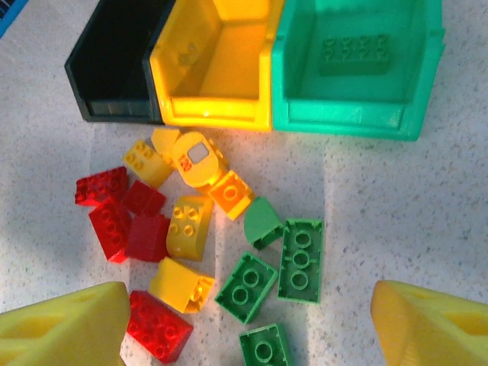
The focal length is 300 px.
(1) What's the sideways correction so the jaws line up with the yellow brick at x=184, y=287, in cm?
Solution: 5.2 centimetres left
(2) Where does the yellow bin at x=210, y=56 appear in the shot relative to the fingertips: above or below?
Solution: above
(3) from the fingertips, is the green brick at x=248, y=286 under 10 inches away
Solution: yep
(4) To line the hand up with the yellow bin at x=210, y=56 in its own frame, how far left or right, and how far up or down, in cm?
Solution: 4.6 centimetres left, 5.3 centimetres up
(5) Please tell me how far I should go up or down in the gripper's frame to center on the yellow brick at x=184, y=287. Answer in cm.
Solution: 11.0 centimetres down
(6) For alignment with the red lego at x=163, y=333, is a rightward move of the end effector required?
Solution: nope
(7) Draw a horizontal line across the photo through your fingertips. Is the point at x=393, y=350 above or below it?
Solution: below
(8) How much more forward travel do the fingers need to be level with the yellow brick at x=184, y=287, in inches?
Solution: about 4.4 inches
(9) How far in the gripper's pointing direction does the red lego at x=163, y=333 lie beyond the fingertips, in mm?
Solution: about 96 millimetres
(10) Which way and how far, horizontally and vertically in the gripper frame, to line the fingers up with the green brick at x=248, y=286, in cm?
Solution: 0.1 centimetres right, 10.9 centimetres down
